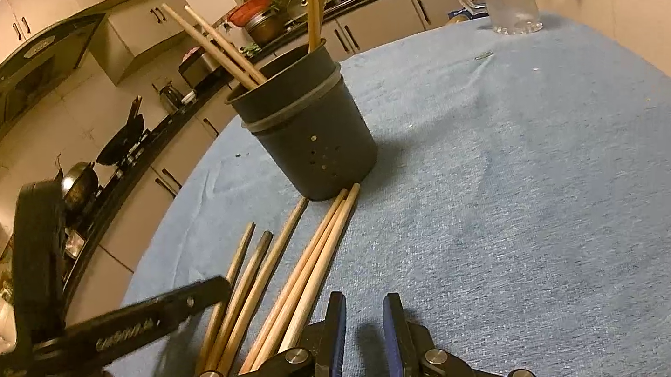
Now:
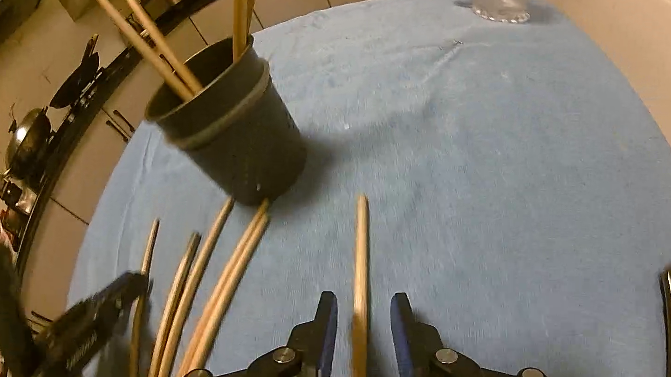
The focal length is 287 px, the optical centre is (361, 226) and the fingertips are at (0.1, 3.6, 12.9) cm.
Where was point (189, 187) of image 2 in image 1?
[257, 201]
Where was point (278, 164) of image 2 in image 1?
[354, 149]
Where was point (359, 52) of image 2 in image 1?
[405, 75]
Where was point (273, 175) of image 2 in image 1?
[350, 162]
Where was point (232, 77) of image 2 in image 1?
[308, 65]
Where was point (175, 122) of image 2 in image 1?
[254, 103]
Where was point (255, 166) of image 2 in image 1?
[333, 148]
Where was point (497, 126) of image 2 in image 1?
[542, 104]
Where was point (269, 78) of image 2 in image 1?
[339, 76]
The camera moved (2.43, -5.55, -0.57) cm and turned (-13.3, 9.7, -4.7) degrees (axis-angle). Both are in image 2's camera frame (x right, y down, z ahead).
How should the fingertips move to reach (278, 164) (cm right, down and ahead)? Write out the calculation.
Same point in image 1: (354, 149)
Lens distortion: small
With the camera's turn undone = (354, 149) rotated by (13.3, -9.7, 4.7) degrees = (312, 67)
Shift in y = 67 - 164 = -97 px
Pixels from centre = 67 - 226 = -159 px
Depth = (focal length × move down - pixels from centre × move ahead) / shift = (287 × (-5.55) - (-159) × (-0.57)) / (-97) = (-1592.85 - 90.63) / (-97) = -1683.48 / (-97) = 17.4 cm
Right of the camera ≈ -5.2 cm
Down from the camera ≈ -3.9 cm
Offset = (right, down, depth) - fingertips = (-5.2, -3.9, 17.4) - (0.1, 3.6, 12.9) = (-5.3, -7.5, 4.5) cm
Between the fingers? no
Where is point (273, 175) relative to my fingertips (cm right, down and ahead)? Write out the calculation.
Same point in image 1: (350, 162)
Lens distortion: small
With the camera's turn undone = (350, 162) rotated by (13.3, -9.7, 4.7) degrees = (306, 82)
Shift in y = 82 - 175 = -93 px
Pixels from centre = 82 - 226 = -144 px
Depth = (focal length × move down - pixels from centre × move ahead) / shift = (287 × (-5.55) - (-144) × (-0.57)) / (-93) = (-1592.85 - 82.08) / (-93) = -1674.93 / (-93) = 18.0 cm
Right of the camera ≈ -5.8 cm
Down from the camera ≈ -3.3 cm
Offset = (right, down, depth) - fingertips = (-5.8, -3.3, 18.0) - (0.1, 3.6, 12.9) = (-5.9, -6.9, 5.1) cm
Between the fingers? no
